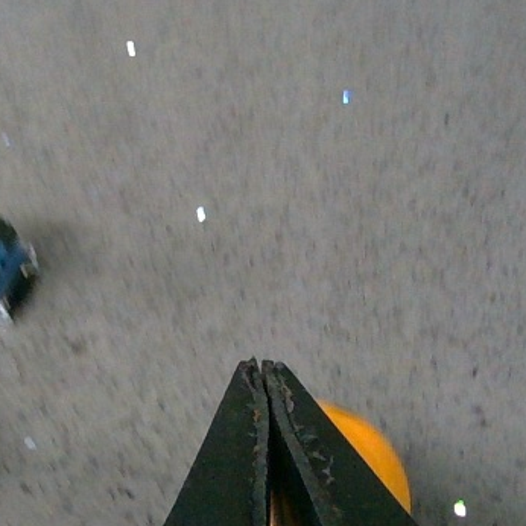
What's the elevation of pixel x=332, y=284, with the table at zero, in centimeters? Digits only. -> 0.0
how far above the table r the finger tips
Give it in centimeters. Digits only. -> 11.1
